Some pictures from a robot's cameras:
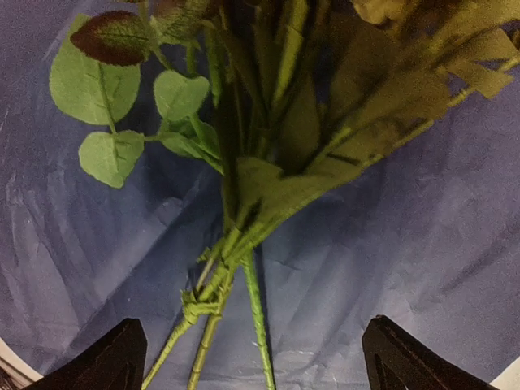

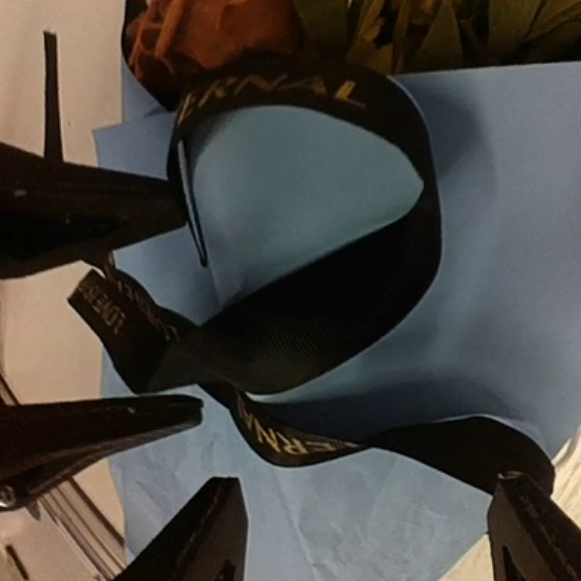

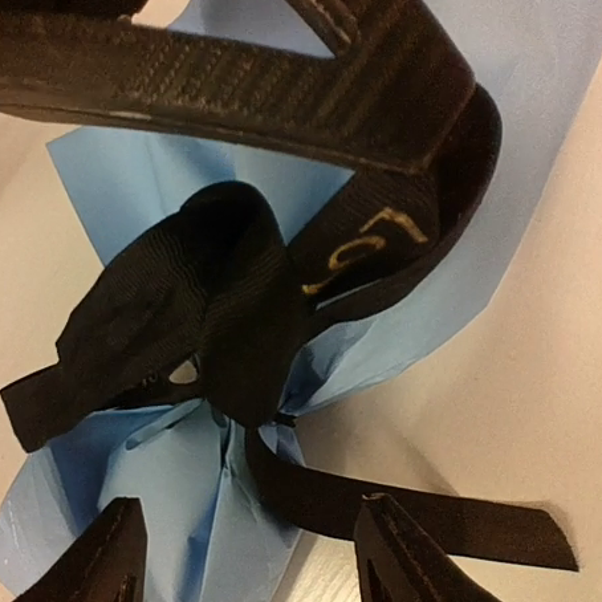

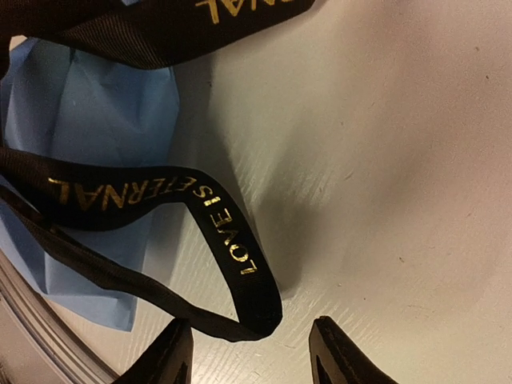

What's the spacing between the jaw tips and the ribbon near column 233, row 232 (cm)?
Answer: 4.4 cm
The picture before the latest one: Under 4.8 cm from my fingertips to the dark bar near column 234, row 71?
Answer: no
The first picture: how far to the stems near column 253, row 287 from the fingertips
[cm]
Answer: 5.3 cm
